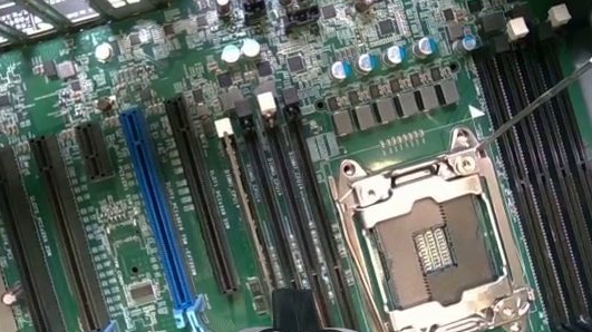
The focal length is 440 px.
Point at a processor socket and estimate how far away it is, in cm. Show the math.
Pixel: (444, 271)
Edge pixels: (355, 270), (510, 226)
Apparent size = √((510 − 355)² + (270 − 226)²) = 161 px
Physical size ≈ 7.7 cm
Depth = focal length × physical size ÷ apparent size = 440 × 7.7 ÷ 161 = 21.0 cm
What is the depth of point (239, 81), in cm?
20.3
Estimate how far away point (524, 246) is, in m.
0.21
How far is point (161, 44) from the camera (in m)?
0.20
